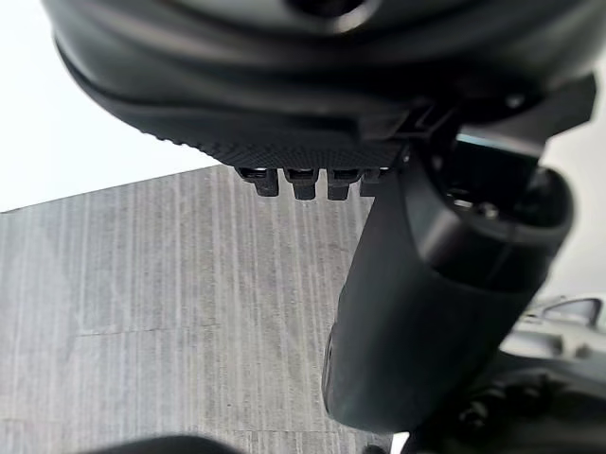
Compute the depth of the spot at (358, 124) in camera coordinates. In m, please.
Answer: It's roughly 0.052 m from the lens.
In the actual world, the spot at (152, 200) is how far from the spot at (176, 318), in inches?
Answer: That's roughly 12.5 in.
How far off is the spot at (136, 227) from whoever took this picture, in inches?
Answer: It's roughly 29.2 in from the lens.
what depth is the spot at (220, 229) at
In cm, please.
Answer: Its depth is about 69.2 cm.
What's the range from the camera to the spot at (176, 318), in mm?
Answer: The depth is 671 mm.
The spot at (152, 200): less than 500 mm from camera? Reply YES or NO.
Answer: NO
